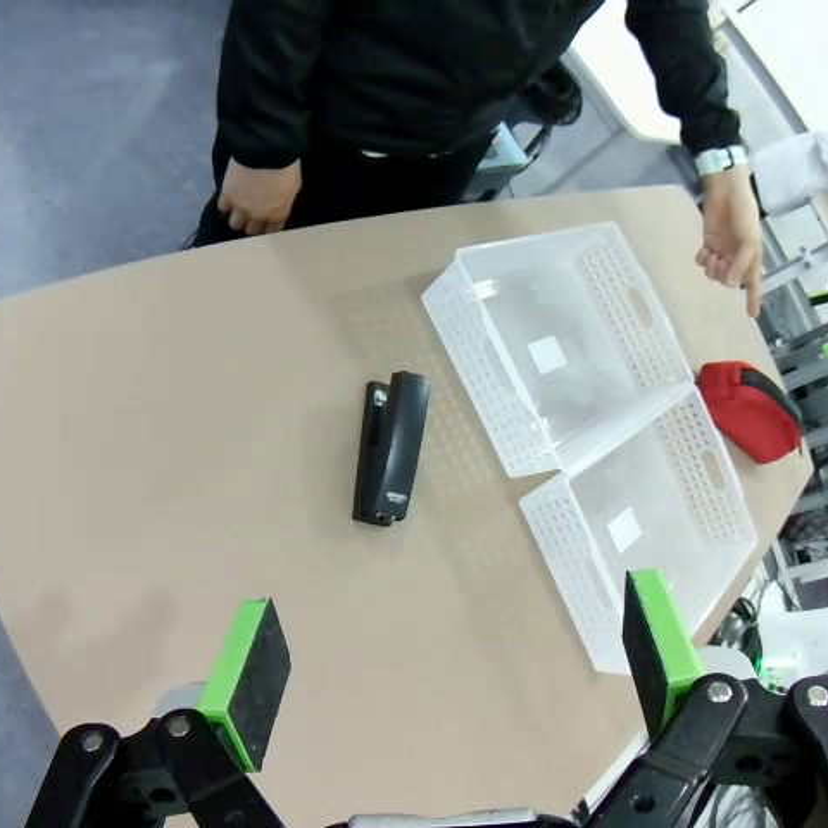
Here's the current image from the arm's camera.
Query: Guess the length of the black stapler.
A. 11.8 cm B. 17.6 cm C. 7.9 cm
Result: A
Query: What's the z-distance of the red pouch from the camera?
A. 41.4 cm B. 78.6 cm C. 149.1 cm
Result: B
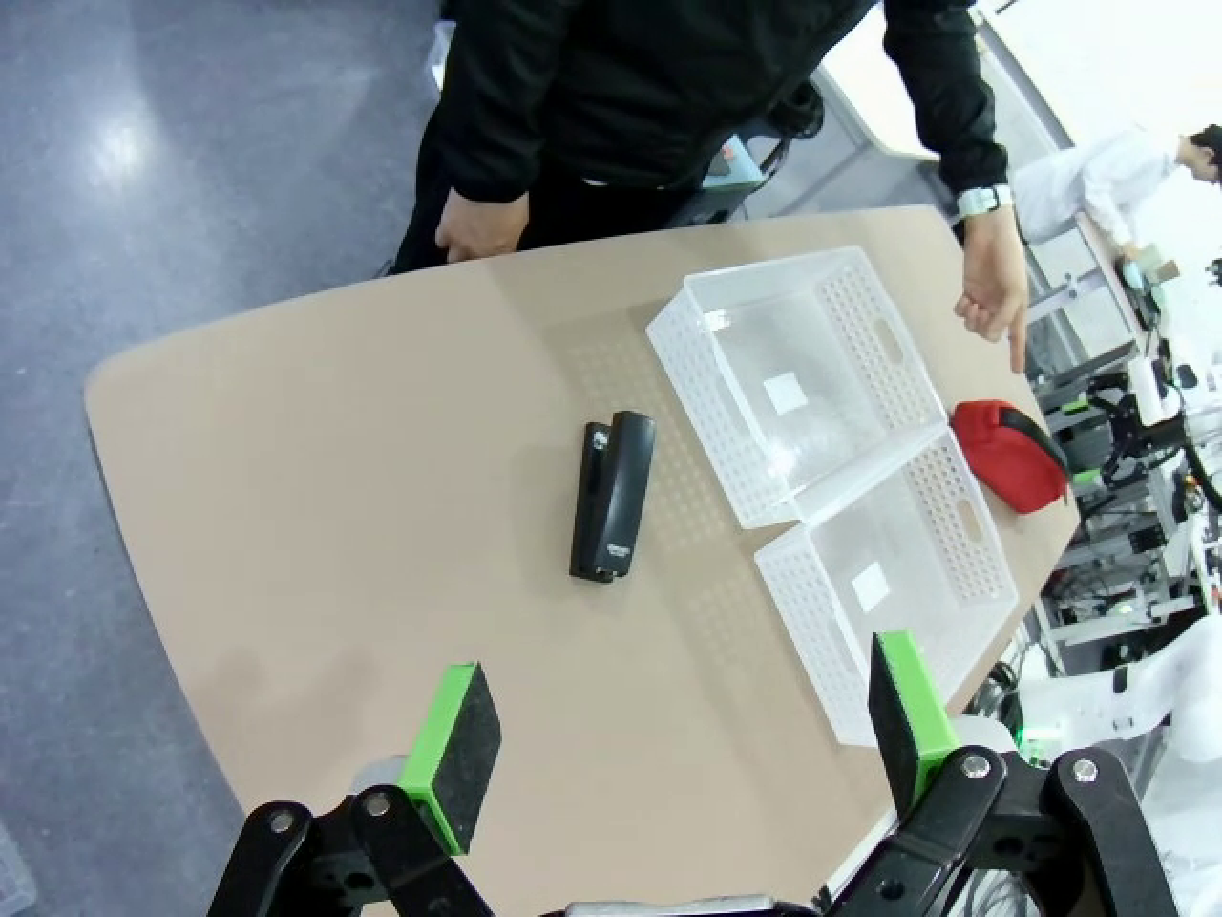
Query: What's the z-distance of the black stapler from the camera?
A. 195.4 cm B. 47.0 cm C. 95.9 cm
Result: B
